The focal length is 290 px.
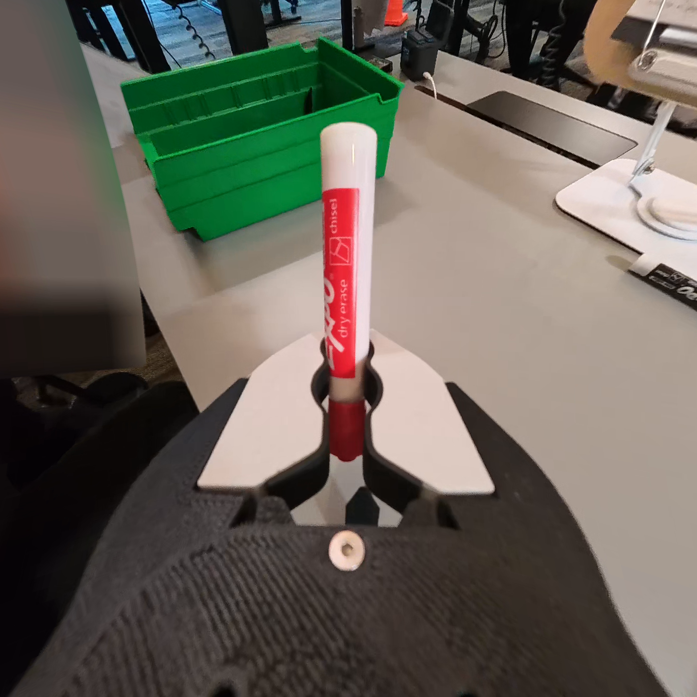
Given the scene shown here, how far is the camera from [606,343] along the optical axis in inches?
10.63

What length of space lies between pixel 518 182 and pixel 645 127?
0.881ft

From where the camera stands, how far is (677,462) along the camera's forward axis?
0.712ft

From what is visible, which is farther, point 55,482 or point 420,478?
point 55,482

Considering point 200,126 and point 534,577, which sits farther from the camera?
point 200,126

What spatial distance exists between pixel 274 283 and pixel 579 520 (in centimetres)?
33.0

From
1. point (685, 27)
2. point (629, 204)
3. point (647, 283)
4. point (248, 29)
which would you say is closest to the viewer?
point (685, 27)

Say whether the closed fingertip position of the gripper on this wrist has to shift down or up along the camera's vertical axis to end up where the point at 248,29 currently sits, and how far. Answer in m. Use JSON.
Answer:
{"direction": "up", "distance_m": 0.599}

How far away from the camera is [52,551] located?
10.91 inches

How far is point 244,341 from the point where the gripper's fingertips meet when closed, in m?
0.173

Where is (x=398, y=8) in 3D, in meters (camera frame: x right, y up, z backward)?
(0.483, 3.293, -2.829)

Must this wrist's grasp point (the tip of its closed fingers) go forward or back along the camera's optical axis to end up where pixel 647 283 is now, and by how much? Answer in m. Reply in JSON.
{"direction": "forward", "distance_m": 0.157}

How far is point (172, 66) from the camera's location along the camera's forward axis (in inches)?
101.61

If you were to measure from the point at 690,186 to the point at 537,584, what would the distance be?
574 millimetres

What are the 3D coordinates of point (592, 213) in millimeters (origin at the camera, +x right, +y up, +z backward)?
(297, 164, -356)

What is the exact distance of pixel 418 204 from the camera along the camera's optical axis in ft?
1.259

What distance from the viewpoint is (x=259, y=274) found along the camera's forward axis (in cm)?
33.1

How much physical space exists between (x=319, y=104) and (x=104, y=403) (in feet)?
3.543

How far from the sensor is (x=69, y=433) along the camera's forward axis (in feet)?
1.869

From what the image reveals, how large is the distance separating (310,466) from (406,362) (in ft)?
0.173

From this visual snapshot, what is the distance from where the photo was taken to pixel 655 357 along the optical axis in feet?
0.855

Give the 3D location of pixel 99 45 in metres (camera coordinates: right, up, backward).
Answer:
(-1.516, 1.848, -1.781)

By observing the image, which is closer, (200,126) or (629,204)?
(629,204)

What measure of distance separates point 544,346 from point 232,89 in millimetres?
516

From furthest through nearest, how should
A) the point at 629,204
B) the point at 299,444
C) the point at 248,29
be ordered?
the point at 248,29 > the point at 629,204 > the point at 299,444

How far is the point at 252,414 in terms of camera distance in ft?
0.271

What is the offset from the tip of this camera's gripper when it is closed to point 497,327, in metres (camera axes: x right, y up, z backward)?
(0.145, 0.013, -0.137)
